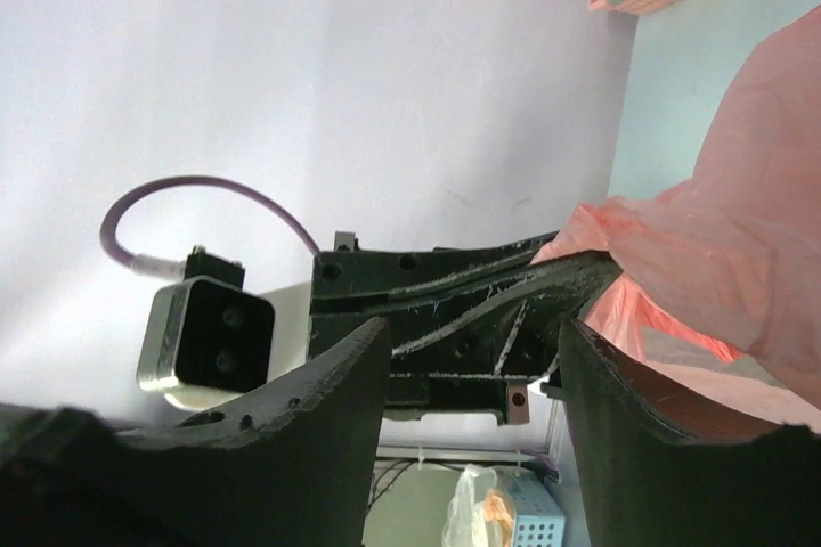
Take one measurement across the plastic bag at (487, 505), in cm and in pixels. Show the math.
True size ≈ 9.3 cm
Edges: (449, 505), (512, 505)
Apparent size = 512 - 449 = 63 px
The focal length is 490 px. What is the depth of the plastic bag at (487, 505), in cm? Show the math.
Depth = focal length × true size / apparent size = 490 × 9.3 / 63 = 72.3 cm
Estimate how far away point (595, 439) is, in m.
0.11
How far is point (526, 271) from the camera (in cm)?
16.3
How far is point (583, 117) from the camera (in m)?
0.78
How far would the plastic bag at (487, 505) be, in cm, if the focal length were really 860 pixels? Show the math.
Depth = focal length × true size / apparent size = 860 × 9.3 / 63 = 127.0 cm
